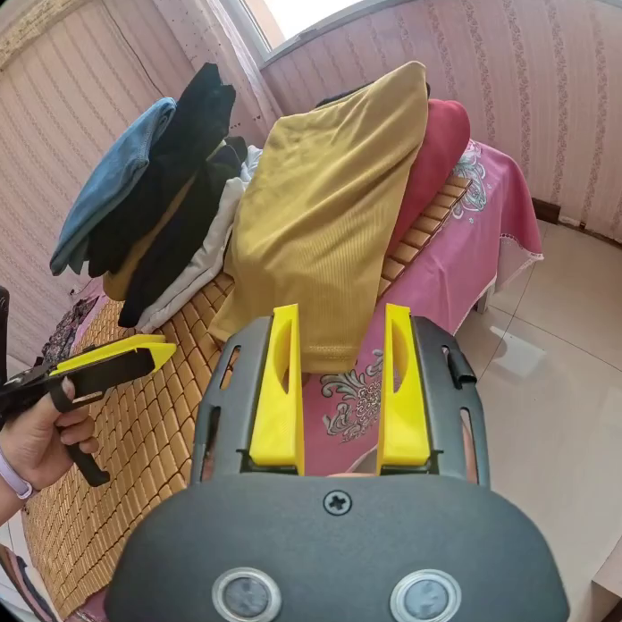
The depth at the surface at (224, 516) is 42 millimeters.
The surface at (465, 513) has a depth from the camera of 36 millimeters.
The depth of the surface at (420, 435) is 59 millimeters.
